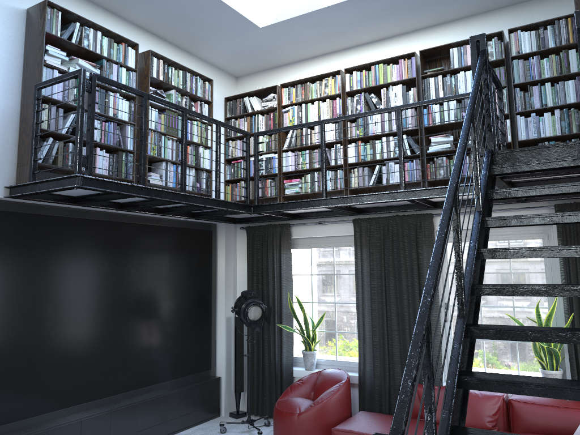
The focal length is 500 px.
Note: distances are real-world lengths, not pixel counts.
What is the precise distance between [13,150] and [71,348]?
6.19 feet

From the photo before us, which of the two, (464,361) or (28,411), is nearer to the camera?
(464,361)

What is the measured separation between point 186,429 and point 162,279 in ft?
5.70

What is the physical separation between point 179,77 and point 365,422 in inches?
163

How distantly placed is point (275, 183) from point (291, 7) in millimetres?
2073

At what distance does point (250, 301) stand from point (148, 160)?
1.92 metres

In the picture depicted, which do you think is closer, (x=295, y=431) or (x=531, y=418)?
(x=531, y=418)

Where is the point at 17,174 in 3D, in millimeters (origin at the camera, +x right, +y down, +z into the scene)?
(-2309, -197, 4258)

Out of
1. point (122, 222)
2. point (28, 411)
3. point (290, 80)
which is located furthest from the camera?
point (290, 80)

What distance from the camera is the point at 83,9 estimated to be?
5.02 m

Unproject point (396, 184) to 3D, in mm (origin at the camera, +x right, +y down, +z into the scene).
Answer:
(1150, -141, 5433)

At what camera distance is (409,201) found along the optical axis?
15.9 ft

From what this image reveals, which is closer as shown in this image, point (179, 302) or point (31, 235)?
point (31, 235)

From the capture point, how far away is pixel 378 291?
5.61m

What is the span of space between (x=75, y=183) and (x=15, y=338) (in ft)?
5.20

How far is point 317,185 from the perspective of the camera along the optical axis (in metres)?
5.98

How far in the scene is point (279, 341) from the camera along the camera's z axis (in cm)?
613

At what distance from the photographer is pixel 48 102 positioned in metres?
4.33

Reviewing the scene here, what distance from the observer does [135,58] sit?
5.21 metres

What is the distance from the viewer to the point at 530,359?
496 cm

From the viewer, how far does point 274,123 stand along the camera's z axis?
640cm

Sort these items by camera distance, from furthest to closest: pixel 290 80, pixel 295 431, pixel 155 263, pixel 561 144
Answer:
pixel 290 80, pixel 155 263, pixel 295 431, pixel 561 144

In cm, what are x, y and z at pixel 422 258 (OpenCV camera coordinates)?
(143, 66, 541)
